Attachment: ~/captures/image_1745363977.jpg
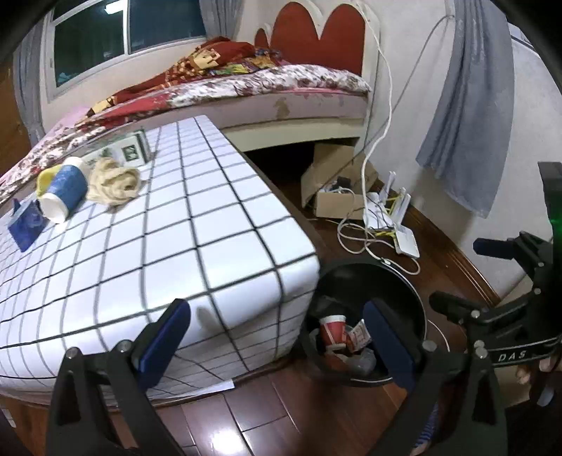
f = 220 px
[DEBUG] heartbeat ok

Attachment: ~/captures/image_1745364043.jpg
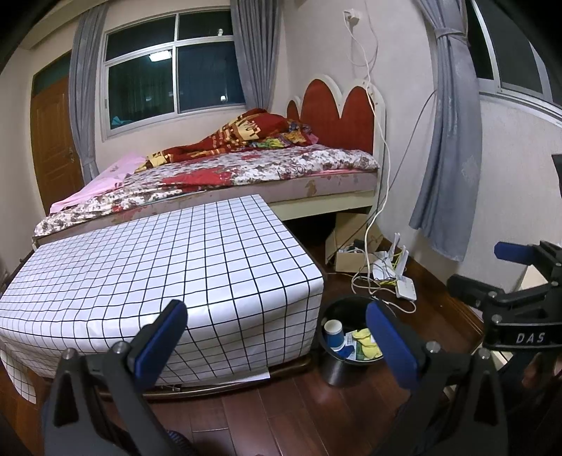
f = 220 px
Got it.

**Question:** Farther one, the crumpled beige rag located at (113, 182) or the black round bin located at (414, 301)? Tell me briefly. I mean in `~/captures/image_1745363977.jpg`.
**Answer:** It's the black round bin.

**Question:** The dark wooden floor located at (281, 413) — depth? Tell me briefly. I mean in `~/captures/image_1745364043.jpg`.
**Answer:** About 49.2 centimetres from the camera.

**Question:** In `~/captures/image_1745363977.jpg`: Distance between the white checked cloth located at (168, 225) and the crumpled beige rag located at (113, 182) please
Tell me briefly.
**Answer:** Straight line: 11.0 centimetres.

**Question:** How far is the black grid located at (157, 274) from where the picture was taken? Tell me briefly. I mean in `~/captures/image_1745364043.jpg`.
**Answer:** It's about 43.0 centimetres away.

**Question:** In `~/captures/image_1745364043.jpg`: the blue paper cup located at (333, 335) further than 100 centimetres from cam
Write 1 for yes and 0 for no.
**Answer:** 0

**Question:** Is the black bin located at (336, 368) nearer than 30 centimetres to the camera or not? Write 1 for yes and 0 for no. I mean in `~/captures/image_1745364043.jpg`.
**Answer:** 0

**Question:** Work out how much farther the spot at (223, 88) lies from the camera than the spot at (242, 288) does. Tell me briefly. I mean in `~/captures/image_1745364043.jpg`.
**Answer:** I'd say 148.2 centimetres.

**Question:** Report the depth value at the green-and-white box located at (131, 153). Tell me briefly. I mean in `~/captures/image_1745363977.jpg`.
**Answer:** 26.0 centimetres, roughly.

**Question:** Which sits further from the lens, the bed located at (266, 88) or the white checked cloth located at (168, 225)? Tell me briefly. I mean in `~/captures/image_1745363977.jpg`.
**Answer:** The bed is more distant.

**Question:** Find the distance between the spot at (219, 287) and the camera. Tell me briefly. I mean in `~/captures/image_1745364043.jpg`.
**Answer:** The depth is 38.6 centimetres.

